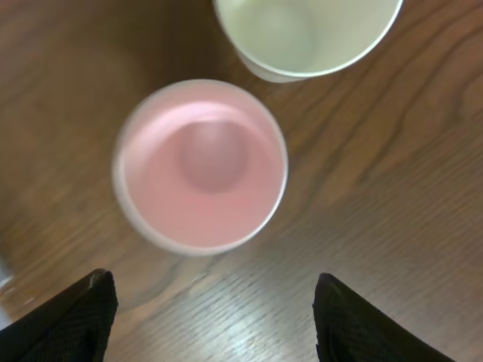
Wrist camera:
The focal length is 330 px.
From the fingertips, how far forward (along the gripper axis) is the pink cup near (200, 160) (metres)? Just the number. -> 0.141
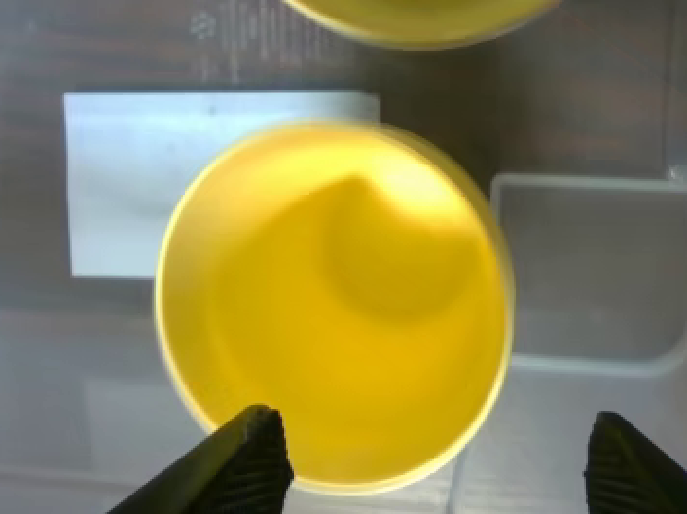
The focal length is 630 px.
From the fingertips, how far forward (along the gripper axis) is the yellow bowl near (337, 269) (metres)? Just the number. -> 0.123
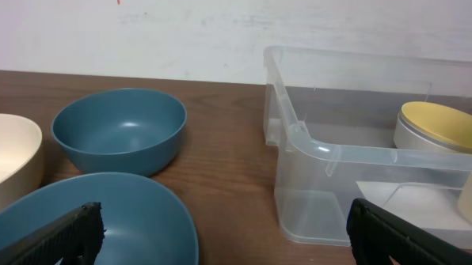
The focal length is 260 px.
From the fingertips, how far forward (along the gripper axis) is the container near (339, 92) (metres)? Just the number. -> 0.348
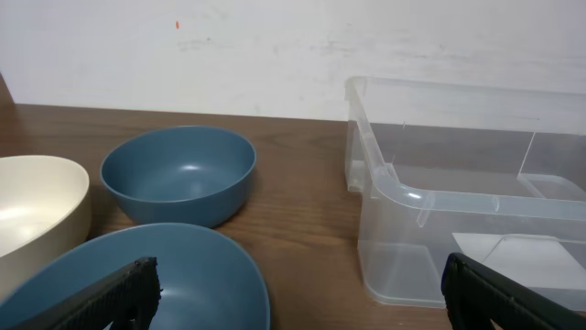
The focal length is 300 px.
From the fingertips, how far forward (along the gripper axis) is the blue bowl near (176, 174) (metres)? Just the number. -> 0.283
